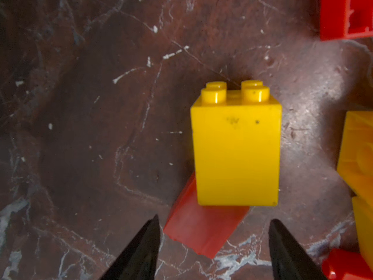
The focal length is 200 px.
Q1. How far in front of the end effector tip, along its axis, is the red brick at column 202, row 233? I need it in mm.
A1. 7 mm

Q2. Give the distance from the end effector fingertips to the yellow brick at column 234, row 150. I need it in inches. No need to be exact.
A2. 2 in

